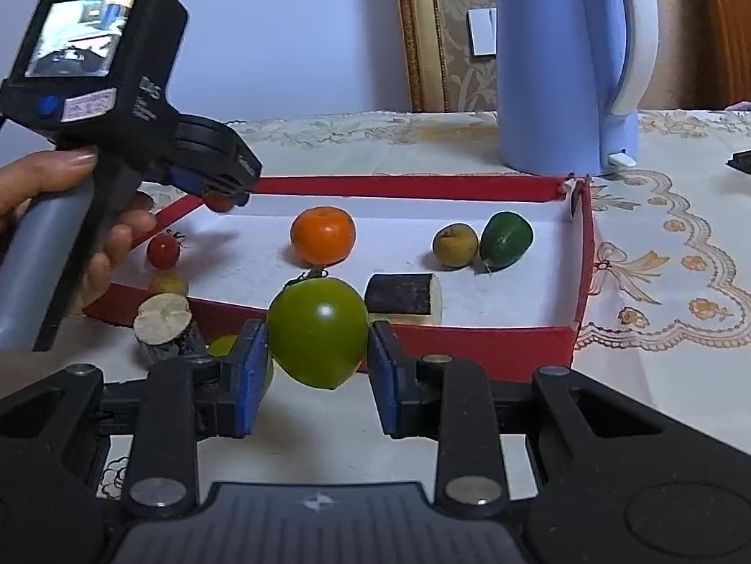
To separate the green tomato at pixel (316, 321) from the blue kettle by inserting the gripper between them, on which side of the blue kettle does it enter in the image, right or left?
Left

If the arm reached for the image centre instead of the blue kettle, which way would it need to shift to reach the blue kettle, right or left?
Right

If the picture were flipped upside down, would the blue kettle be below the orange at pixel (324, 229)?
Yes

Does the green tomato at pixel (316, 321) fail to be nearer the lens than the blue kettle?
No

